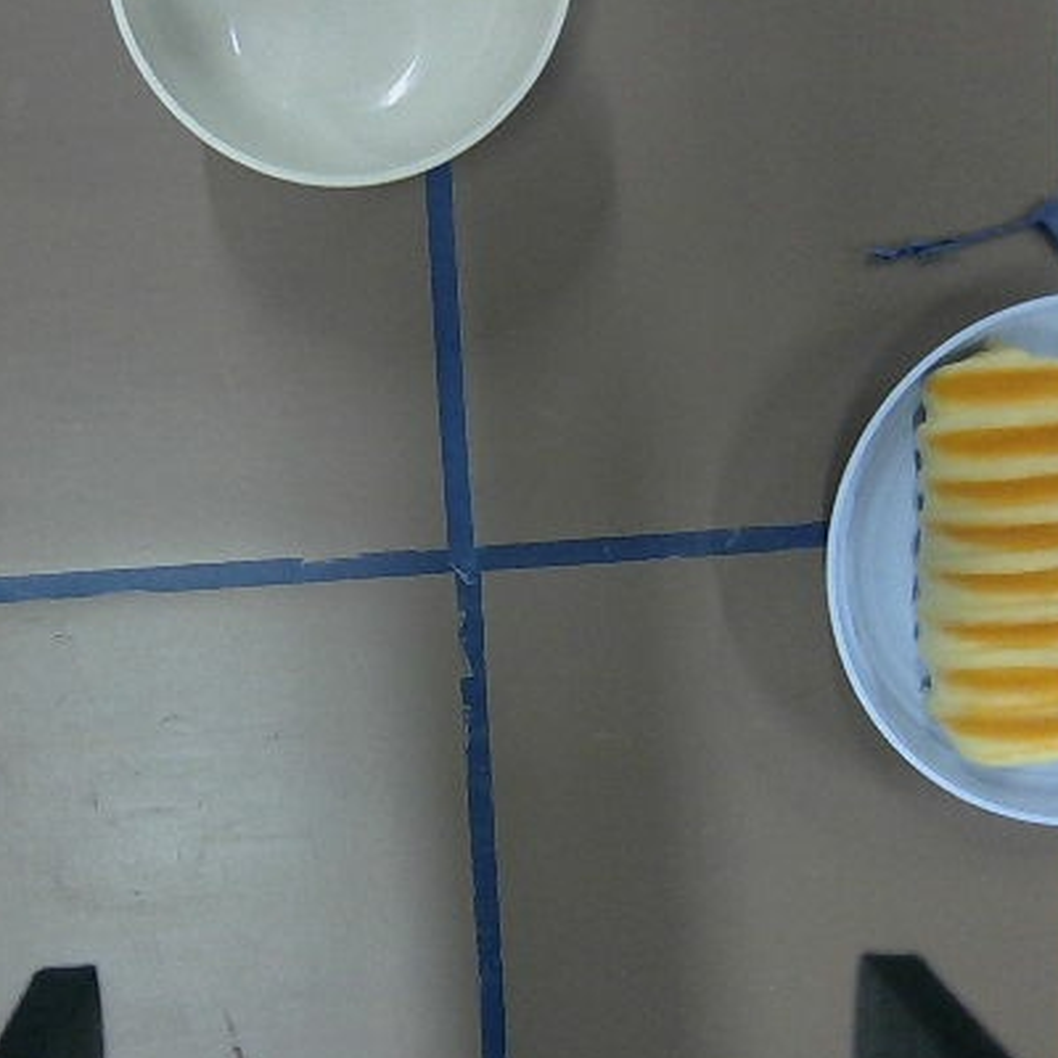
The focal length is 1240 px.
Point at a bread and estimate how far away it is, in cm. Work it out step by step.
Pixel: (1011, 596)
Edges: (1015, 350), (1015, 763)
Size in pixels = 763 - 350 = 413 px
Physical size ~ 15.1 cm
Depth = focal length * physical size / size in pixels = 1240 * 15.1 / 413 = 45.3 cm
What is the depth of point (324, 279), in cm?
45.2
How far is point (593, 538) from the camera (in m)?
0.472
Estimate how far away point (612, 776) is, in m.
0.485
